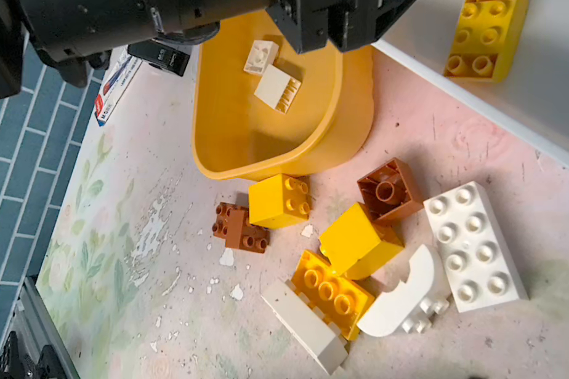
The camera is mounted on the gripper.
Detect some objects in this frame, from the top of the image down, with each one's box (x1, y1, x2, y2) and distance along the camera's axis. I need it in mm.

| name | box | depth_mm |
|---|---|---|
| yellow plastic container | [192, 12, 374, 181] | 407 |
| white toy brick | [243, 40, 280, 75] | 417 |
| white toy brick | [255, 65, 301, 113] | 388 |
| brown toy brick | [357, 158, 422, 225] | 285 |
| yellow toy brick | [249, 174, 312, 229] | 331 |
| white toy brick | [424, 182, 527, 313] | 228 |
| brown toy brick | [212, 202, 269, 253] | 368 |
| yellow toy brick | [320, 203, 403, 280] | 272 |
| white toy brick | [358, 244, 450, 337] | 238 |
| yellow toy brick | [291, 250, 375, 341] | 296 |
| white toy brick | [262, 281, 347, 375] | 274 |

